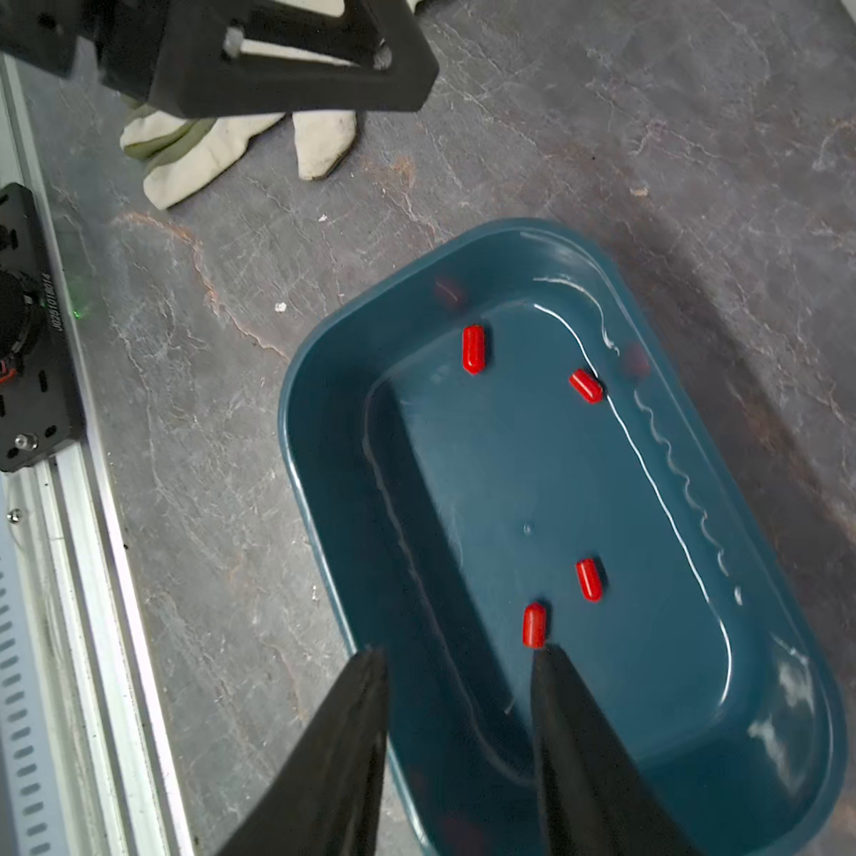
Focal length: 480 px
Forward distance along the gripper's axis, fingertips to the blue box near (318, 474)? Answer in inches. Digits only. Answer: 5.1
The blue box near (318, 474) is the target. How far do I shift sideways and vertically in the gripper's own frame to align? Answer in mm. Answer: left by 69; down by 38
